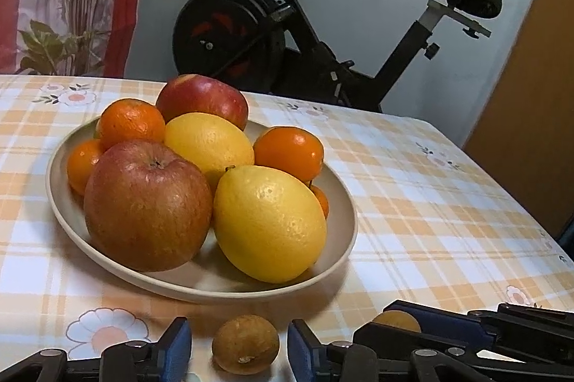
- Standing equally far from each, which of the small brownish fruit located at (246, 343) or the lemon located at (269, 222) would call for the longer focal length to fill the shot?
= the small brownish fruit
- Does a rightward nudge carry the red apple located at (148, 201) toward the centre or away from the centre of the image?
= toward the centre
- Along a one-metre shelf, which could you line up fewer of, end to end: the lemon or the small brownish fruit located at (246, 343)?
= the lemon
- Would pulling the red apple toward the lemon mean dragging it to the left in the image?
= no
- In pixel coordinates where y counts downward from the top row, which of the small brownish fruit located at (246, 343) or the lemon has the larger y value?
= the small brownish fruit
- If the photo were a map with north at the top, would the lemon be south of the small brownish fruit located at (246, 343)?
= no
